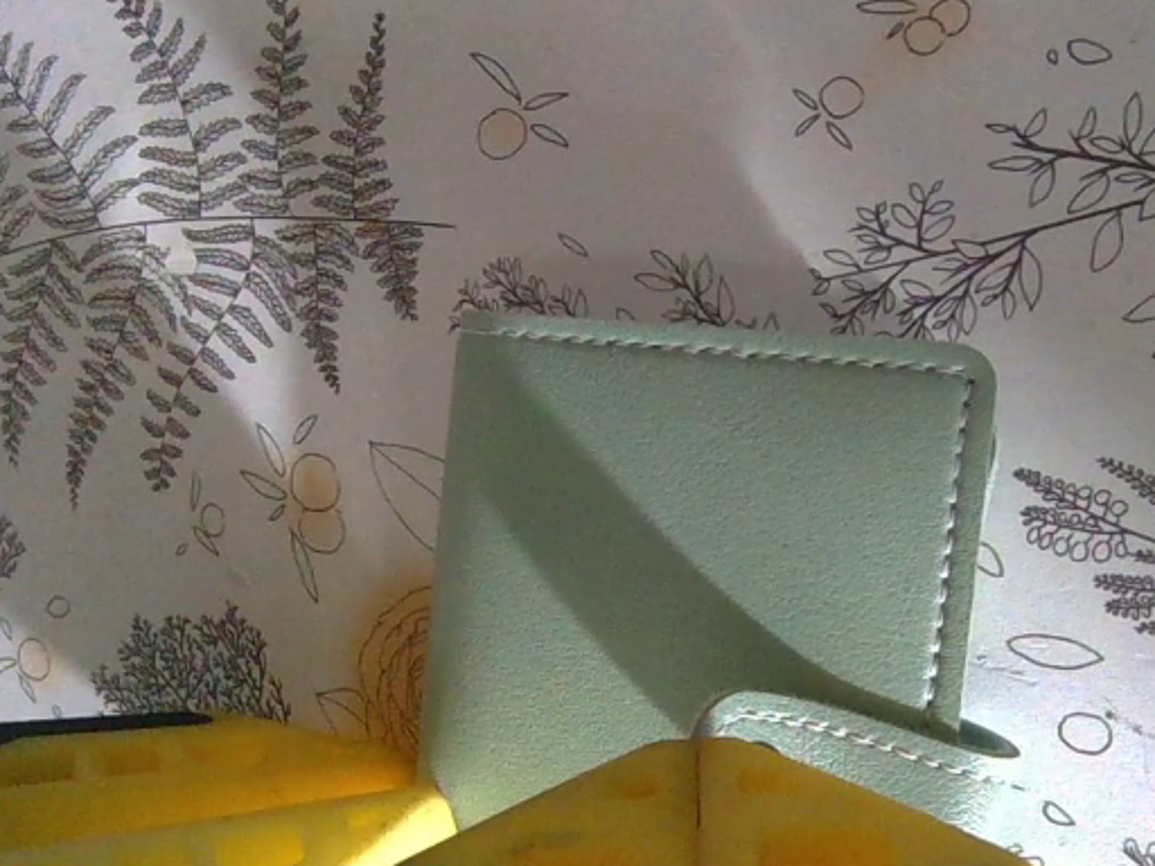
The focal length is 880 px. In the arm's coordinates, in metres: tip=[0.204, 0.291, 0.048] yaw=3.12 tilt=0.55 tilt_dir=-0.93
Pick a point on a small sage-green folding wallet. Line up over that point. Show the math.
Small sage-green folding wallet: at (711, 531)
Spot straight below the gripper: (738, 742)
Offset right in the image ≈ -0.004 m
Offset up in the image ≈ 0.025 m
Image right, in the arm's axes = (cos(yaw), sin(yaw)) = (cos(3.12), sin(3.12)) = (-1.000, 0.022)
Image up, in the arm's axes = (-sin(yaw), cos(yaw)) = (-0.022, -1.000)
Move = offset right · image right + offset up · image up = -0.004 · (-1.000, 0.022) + 0.025 · (-0.022, -1.000) = (0.003, -0.025) m
Goal = tip + move = (0.204, 0.291) + (0.003, -0.025) = (0.207, 0.266) m
Length of the move = √(0.003² + (-0.025)²) = 0.025 m
Lined up to begin with (within 0.02 m)? 0.025 ≥ 0.02, so no
